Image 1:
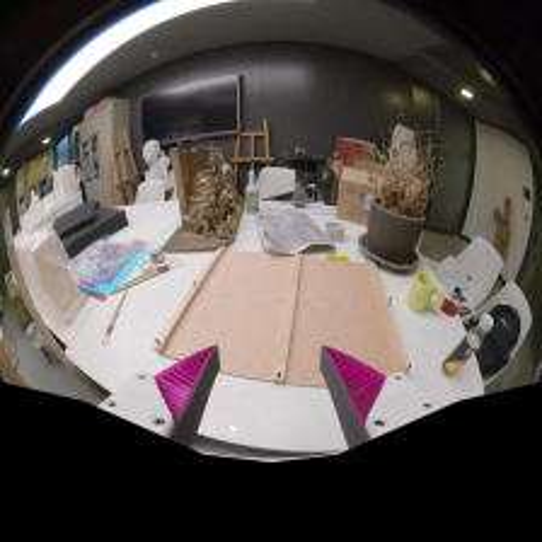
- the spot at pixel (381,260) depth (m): 0.66
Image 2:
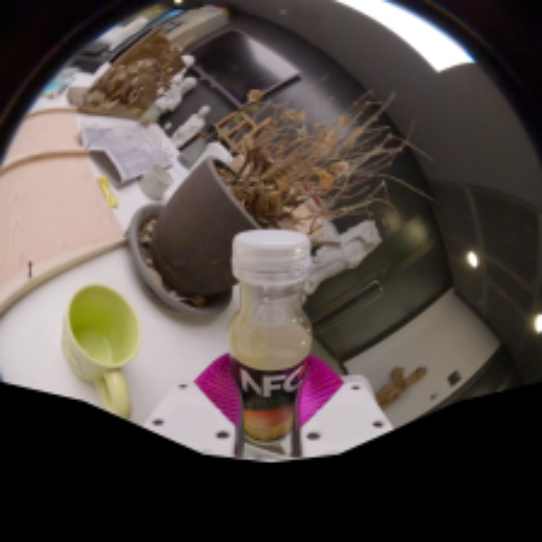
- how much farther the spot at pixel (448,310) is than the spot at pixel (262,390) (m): 2.56
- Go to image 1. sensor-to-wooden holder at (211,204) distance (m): 0.78
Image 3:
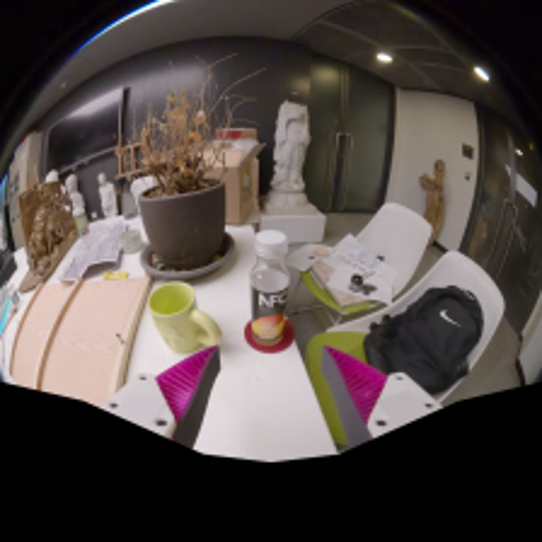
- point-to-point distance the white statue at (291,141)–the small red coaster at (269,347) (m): 2.06
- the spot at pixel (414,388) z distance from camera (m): 0.07
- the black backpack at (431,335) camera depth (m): 0.47
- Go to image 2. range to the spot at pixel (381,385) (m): 2.67
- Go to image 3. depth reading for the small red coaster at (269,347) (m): 0.34
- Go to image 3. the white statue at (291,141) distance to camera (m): 1.83
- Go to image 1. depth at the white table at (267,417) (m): 0.31
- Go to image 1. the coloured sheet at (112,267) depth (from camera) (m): 0.65
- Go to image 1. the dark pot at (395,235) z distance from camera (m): 0.62
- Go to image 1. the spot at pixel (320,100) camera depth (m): 1.89
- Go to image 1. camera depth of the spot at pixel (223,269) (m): 0.67
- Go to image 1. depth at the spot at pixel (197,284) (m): 0.59
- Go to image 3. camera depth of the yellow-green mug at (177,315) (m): 0.27
